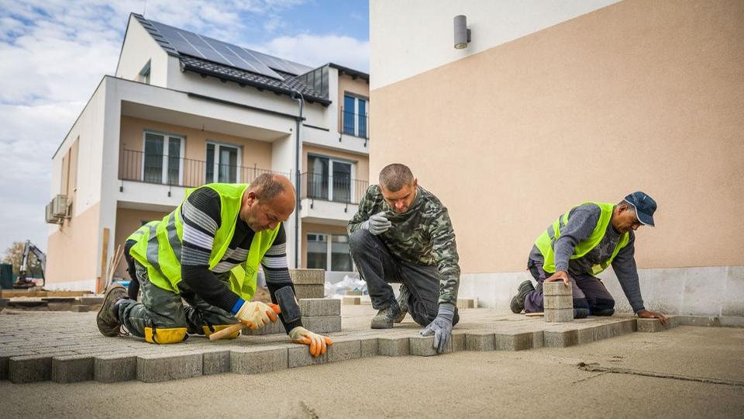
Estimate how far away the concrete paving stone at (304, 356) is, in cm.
246.3
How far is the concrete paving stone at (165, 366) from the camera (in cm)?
211.3
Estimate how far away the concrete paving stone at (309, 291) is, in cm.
362.1
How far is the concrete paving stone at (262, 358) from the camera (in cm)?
229.1
